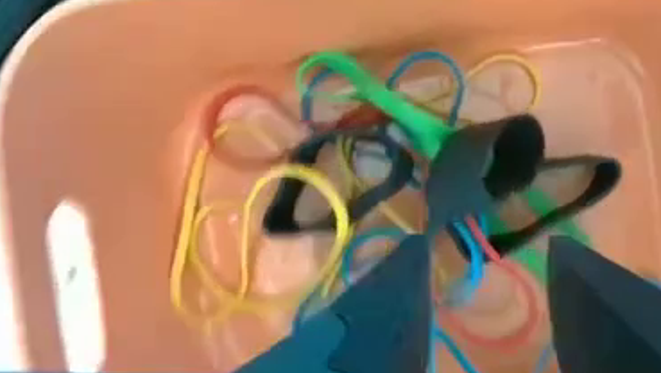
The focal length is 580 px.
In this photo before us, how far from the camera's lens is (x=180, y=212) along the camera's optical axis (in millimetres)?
217

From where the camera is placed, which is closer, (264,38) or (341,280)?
(264,38)

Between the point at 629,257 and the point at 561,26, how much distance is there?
87 mm

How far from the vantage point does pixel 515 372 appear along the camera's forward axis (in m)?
0.21

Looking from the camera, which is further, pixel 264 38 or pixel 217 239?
pixel 217 239

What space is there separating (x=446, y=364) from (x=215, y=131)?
0.390 feet

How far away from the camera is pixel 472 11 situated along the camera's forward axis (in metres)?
0.17

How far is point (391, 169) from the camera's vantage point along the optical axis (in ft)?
0.64

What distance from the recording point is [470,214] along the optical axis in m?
0.17

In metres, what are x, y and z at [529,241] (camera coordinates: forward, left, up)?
(0.195, -0.069, -0.019)

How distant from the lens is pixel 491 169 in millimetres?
170

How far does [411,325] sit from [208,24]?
0.11 meters

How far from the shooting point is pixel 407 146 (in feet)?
0.65

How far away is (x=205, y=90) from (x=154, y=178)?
35 mm

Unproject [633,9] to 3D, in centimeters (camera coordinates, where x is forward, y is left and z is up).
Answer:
(17.0, -9.6, 5.6)

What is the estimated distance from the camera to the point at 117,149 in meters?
0.19

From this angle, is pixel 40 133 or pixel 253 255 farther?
pixel 253 255
